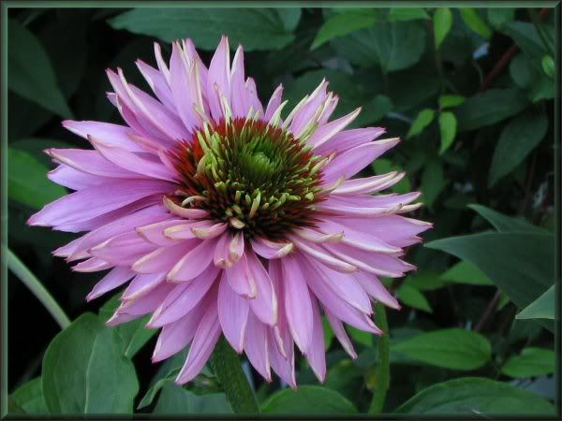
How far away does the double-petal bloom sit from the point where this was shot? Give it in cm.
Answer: 23.9 cm.
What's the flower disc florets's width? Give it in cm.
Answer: 3.7 cm.
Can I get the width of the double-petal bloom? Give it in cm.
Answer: 8.9 cm.
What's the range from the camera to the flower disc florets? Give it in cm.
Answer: 24.6 cm.
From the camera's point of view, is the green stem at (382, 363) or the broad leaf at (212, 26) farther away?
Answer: The broad leaf.
